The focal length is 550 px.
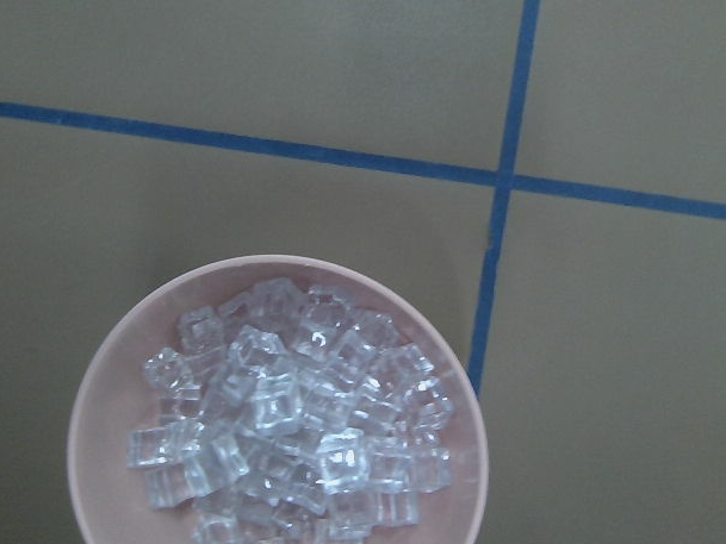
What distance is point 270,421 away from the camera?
0.300 m

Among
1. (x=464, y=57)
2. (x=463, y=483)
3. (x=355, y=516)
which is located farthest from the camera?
(x=464, y=57)

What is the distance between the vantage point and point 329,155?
0.353 metres

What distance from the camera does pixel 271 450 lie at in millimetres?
301

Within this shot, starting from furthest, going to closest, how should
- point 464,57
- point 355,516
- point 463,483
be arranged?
point 464,57
point 355,516
point 463,483

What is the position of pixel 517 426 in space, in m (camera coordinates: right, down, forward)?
(0.100, 0.100, 0.358)

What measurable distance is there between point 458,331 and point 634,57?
205 millimetres

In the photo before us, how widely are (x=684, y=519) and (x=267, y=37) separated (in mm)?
410

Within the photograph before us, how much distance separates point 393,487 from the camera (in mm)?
299

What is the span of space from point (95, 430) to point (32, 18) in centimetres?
27.0

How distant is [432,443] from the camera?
30.6cm

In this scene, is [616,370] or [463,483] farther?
[616,370]

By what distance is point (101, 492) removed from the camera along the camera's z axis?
28.1cm

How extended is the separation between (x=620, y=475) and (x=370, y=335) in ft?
0.639

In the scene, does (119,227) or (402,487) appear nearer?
(402,487)

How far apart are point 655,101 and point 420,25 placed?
15.5cm

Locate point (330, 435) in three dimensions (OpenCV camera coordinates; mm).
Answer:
(-17, 88, 299)

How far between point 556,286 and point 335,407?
0.529 feet

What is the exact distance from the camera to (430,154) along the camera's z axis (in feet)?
1.152

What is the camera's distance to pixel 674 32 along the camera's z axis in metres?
0.344

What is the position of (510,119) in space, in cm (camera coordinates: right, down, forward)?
(9.4, -9.7, 34.9)

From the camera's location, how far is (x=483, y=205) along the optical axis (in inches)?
13.86

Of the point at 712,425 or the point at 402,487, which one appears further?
the point at 712,425
